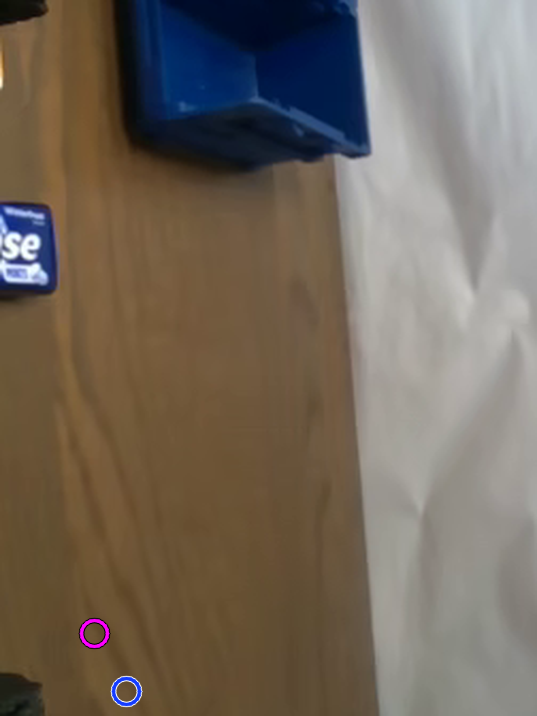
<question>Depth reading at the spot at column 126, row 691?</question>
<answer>35.5 centimetres</answer>
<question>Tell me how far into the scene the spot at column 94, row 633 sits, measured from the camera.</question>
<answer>33.7 centimetres</answer>
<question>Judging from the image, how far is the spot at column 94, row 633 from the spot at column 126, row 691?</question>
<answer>4.2 centimetres</answer>
